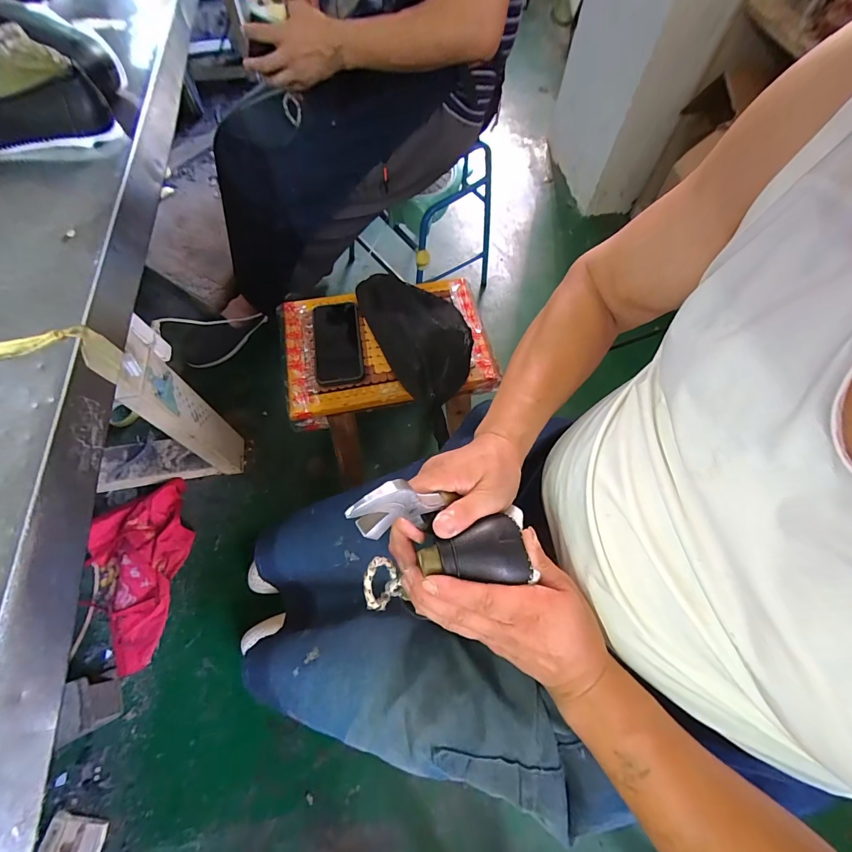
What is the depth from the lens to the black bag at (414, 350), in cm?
65.5
